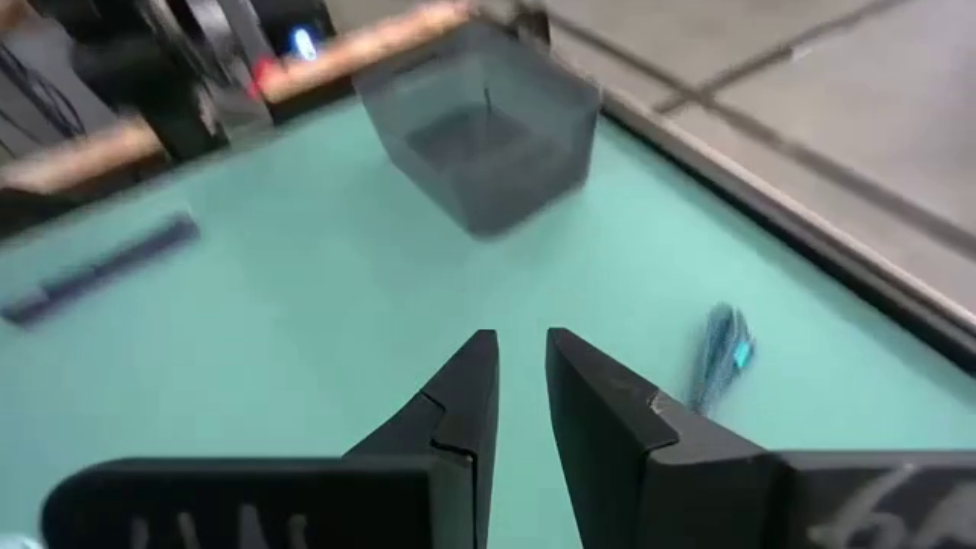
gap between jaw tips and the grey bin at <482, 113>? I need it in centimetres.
approximately 44.6 centimetres
